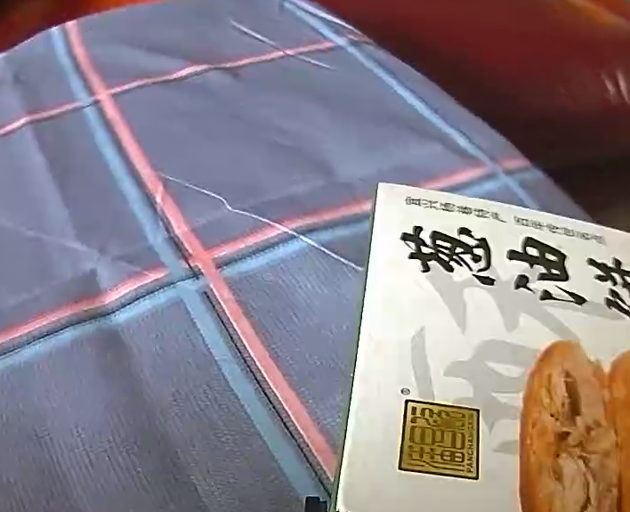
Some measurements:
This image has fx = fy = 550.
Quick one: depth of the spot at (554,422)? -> 103 mm
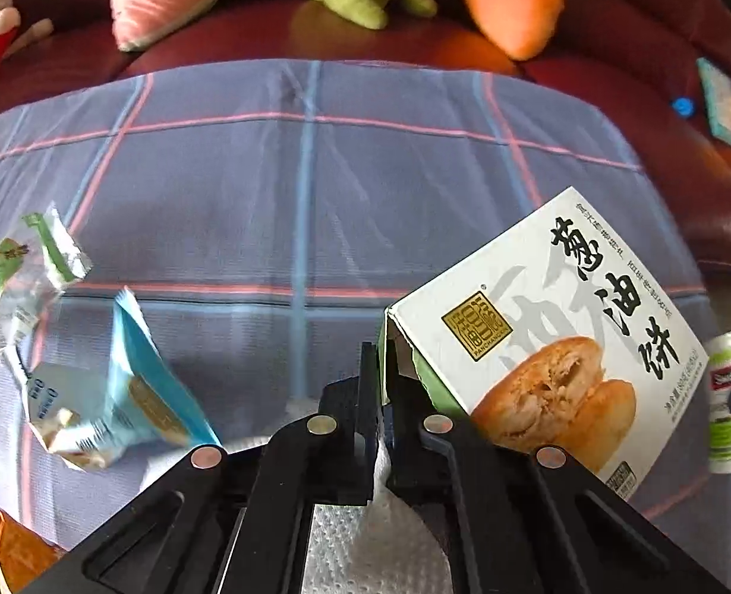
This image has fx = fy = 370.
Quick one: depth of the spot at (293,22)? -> 446 mm
